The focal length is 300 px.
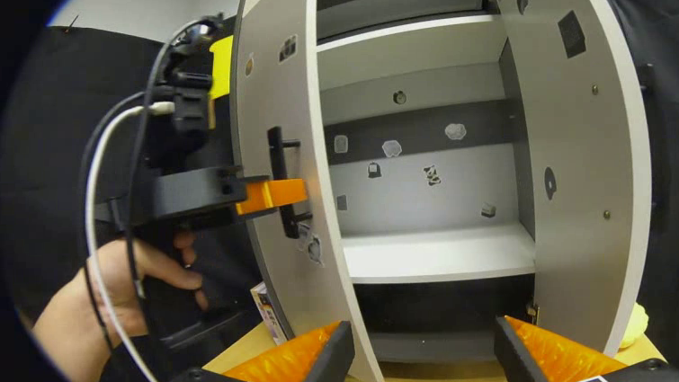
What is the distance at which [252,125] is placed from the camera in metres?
0.395

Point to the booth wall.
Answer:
[67,108]

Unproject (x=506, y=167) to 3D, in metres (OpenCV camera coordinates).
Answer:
(0.404, -0.068, 0.616)

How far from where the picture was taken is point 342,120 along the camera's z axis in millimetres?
778

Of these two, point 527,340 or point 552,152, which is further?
point 552,152

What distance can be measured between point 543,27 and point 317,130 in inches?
9.94

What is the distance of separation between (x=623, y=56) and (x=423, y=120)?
0.616m

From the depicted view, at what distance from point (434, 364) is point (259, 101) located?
68.4 centimetres

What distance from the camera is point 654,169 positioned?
0.508 meters

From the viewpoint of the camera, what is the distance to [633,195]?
9.7 cm

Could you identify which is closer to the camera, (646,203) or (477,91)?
(646,203)

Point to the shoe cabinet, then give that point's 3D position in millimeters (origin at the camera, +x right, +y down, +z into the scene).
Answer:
(417,135), at (194, -162, 701)

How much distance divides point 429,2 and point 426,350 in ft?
2.929

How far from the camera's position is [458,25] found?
388 millimetres

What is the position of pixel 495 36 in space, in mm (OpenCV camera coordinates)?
(271, -342, 414)

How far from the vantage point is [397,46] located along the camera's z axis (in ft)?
1.611

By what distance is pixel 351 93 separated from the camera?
754 mm

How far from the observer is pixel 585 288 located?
0.165 metres

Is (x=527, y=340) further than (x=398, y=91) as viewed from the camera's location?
No
